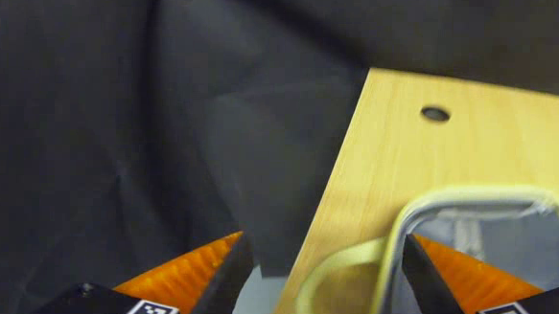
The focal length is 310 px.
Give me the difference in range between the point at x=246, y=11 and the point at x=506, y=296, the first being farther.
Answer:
16.2 in.
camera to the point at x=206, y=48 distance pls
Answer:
20.9 in.
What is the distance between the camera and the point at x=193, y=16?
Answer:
19.5 in.
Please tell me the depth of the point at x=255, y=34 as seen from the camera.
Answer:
20.1 in.
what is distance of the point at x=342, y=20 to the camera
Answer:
17.8 in.
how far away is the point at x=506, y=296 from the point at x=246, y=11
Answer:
21.9 in.
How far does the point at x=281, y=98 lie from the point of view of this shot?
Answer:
22.8 in.
